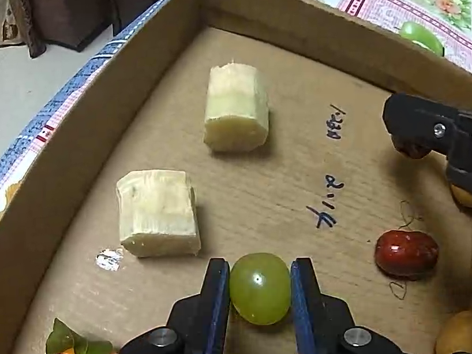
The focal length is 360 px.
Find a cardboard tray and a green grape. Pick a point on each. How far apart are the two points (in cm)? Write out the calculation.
Cardboard tray: at (69, 168), depth ~ 13.5 cm
Green grape: at (261, 288), depth ~ 11.9 cm
Difference in the image plane ~ 9.0 cm
Depth difference = 13.5 - 11.9 = 1.6 cm
Straight-line distance = sqrt(difference in the image plane**2 + depth difference**2) = sqrt(9.0**2 + 1.6**2) = 9.1 cm
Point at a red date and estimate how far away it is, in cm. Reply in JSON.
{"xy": [407, 253], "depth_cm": 13.9}
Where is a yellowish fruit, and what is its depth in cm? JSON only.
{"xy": [461, 333], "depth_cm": 12.2}
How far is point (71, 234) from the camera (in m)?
0.139
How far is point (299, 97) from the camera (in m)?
0.191
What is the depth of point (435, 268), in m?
0.155
